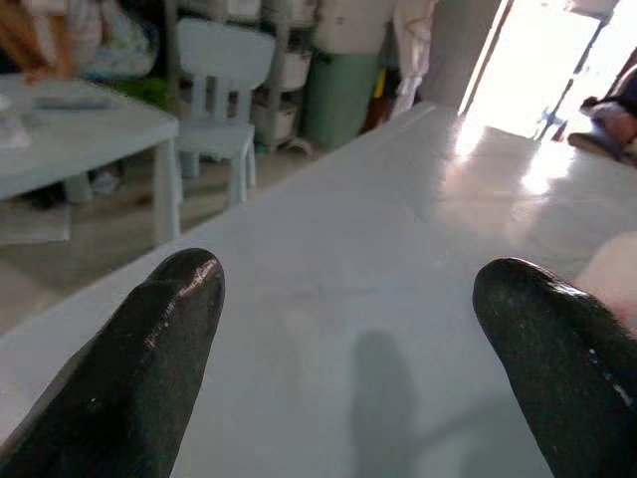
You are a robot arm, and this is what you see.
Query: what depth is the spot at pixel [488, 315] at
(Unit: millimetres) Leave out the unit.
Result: 97
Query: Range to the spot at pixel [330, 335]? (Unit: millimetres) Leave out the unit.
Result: 225
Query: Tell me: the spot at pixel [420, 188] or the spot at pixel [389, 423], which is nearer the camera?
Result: spot at pixel [389, 423]
